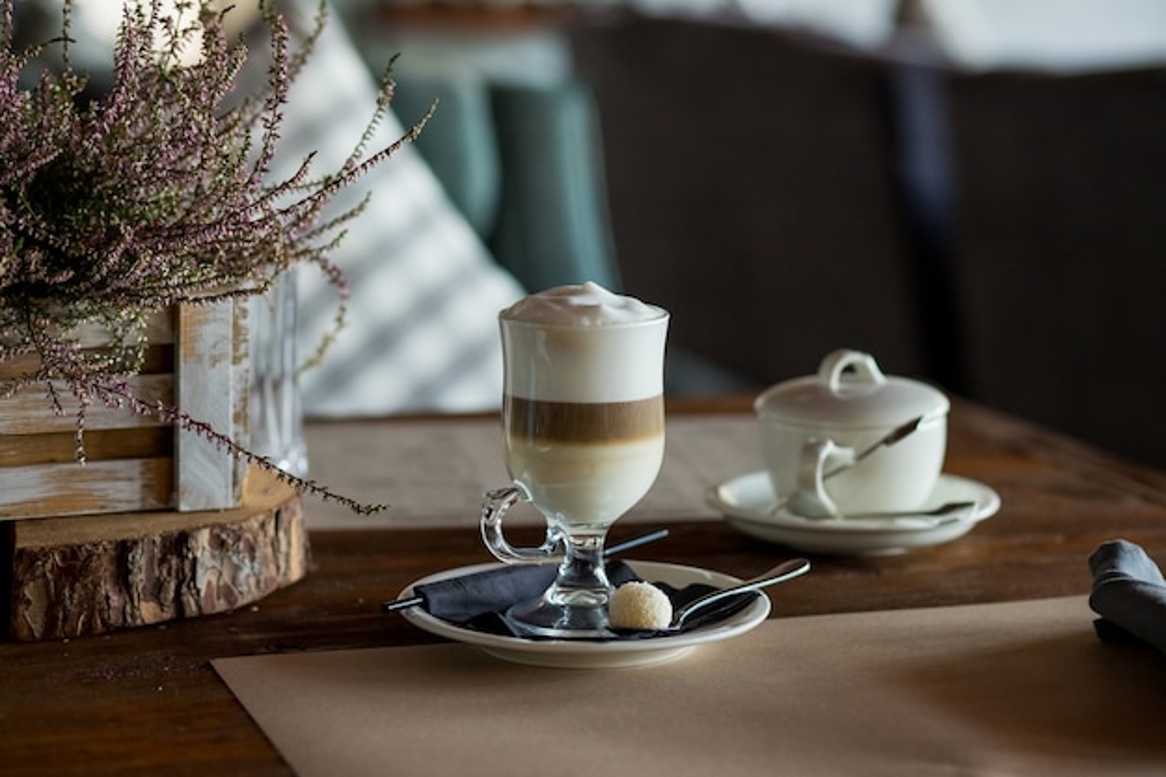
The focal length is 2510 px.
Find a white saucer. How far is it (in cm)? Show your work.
Position in the image: (587, 647)
Opposite edges: (416, 625), (766, 613)
Span in pixels = sqrt((766 - 416)^2 + (625 - 613)^2) = 350 px
True span ≈ 15.0 cm
Distance from the camera = focal length * true span / span in pixels = 2510 * 15.0 / 350 = 107.6 cm
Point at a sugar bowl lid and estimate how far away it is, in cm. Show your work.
Position in the image: (850, 395)
Opposite edges: (757, 397), (945, 395)
Span in pixels = sqrt((945 - 757)^2 + (397 - 395)^2) = 188 px
True span ≈ 9.9 cm
Distance from the camera = focal length * true span / span in pixels = 2510 * 9.9 / 188 = 132.2 cm
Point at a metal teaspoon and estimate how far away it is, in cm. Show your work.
Position in the image: (742, 587)
Opposite edges: (667, 628), (807, 561)
Span in pixels = sqrt((807 - 667)^2 + (628 - 561)^2) = 155 px
True span ≈ 7.2 cm
Distance from the camera = focal length * true span / span in pixels = 2510 * 7.2 / 155 = 116.6 cm
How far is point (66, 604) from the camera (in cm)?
112.6
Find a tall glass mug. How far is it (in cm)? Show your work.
Position in the image: (578, 440)
Opposite edges: (555, 634), (593, 284)
Span in pixels = sqrt((593 - 555)^2 + (634 - 284)^2) = 352 px
True span ≈ 15.6 cm
Distance from the camera = focal length * true span / span in pixels = 2510 * 15.6 / 352 = 111.2 cm
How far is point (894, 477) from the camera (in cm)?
131.1
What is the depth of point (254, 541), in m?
1.186
